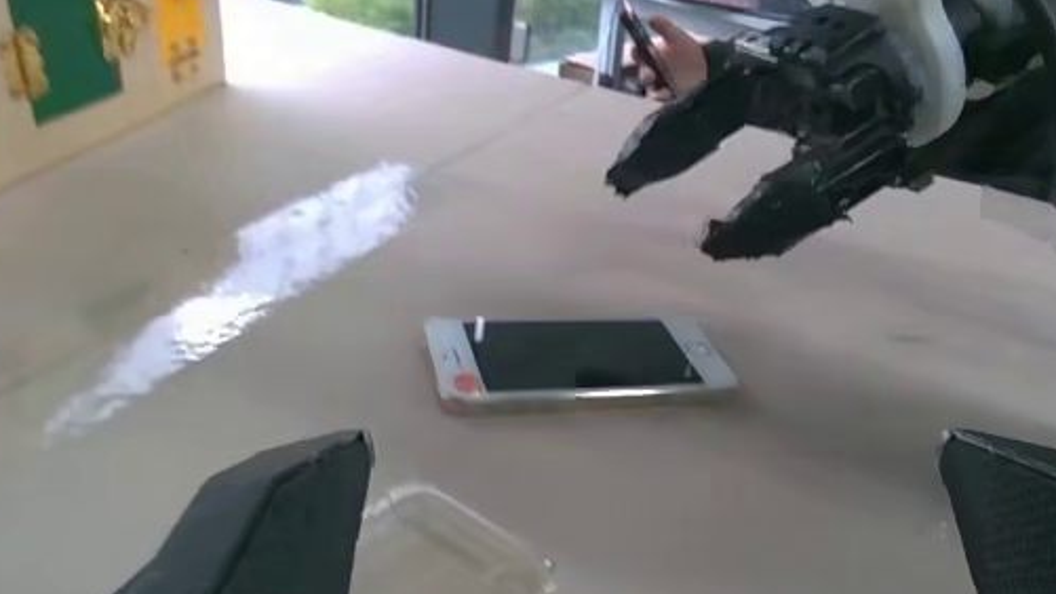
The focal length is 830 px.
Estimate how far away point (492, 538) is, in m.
0.242
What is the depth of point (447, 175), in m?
0.447
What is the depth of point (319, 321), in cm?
32.4
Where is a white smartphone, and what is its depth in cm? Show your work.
Location: (494, 363)
Opposite edges: (433, 364), (726, 364)
Apparent size = 726 - 433 = 293 px
Actual size ≈ 11.4 cm
Distance = focal length * actual size / apparent size = 830 * 11.4 / 293 = 32.3 cm
